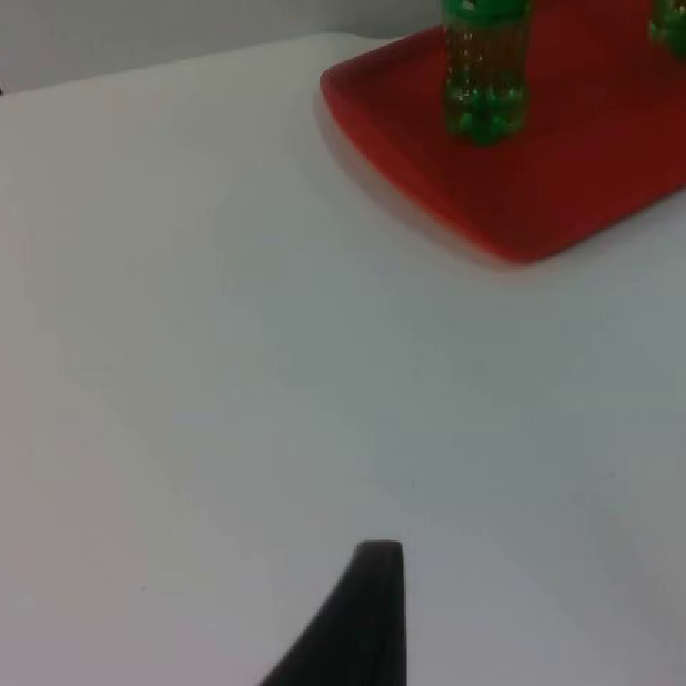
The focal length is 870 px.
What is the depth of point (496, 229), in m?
0.57
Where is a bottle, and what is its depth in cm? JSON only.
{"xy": [485, 93], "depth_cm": 60.8}
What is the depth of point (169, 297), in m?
0.55
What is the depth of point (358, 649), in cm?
8.6
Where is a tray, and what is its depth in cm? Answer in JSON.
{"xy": [630, 125], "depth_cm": 65.1}
